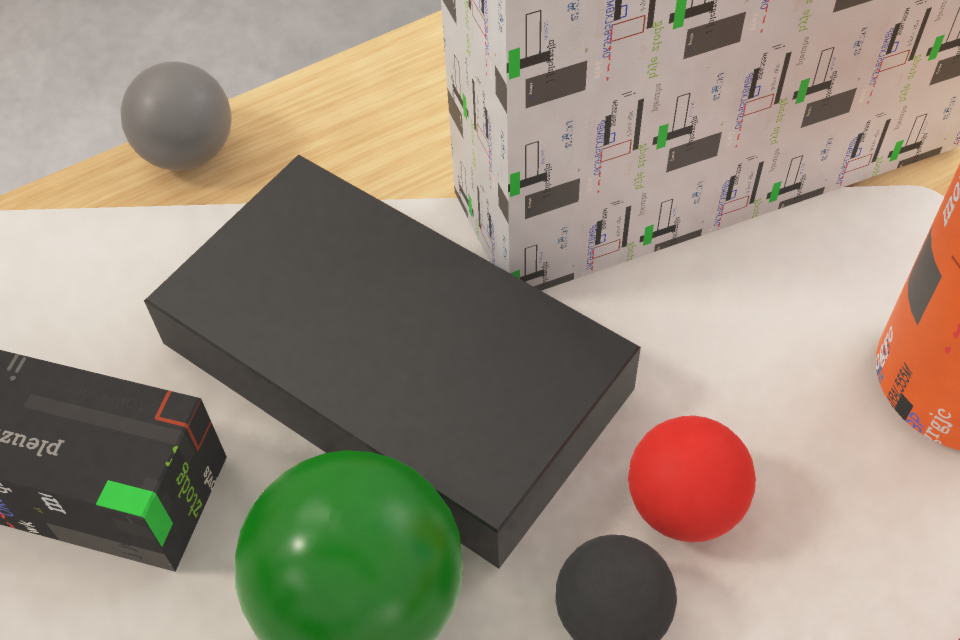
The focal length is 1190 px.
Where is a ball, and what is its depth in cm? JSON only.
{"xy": [691, 478], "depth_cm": 35.9}
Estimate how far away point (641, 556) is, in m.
0.350
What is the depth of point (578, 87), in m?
0.364
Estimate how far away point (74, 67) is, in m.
1.392
